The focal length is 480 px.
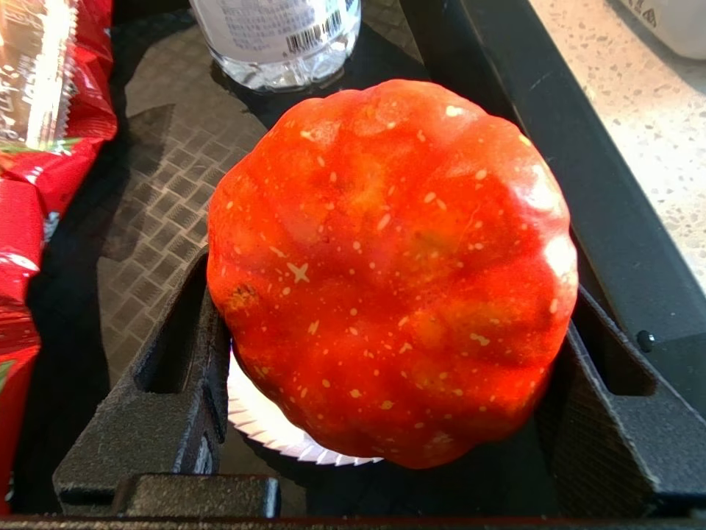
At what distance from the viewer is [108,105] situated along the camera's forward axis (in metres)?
0.213

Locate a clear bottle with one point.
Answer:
(279,36)

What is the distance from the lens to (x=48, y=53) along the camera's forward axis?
0.613 ft

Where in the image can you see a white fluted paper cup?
[276, 430]

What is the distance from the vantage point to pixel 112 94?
9.37 inches

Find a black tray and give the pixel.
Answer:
(599, 221)

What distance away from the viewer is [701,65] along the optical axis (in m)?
0.210

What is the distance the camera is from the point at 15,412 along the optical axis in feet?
0.476

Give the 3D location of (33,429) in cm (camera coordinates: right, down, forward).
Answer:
(-11.2, 5.8, 16.5)

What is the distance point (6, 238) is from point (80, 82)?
83 millimetres

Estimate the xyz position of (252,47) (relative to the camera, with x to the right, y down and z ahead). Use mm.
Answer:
(-41, -88, 194)

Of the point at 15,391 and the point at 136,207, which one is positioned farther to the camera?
the point at 136,207

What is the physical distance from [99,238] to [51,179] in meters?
0.031

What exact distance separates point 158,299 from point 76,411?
1.90 inches

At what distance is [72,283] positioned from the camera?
0.626 feet

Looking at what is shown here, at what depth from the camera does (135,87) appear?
0.239 m

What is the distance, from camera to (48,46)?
0.187 m

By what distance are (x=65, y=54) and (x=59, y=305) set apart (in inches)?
4.03
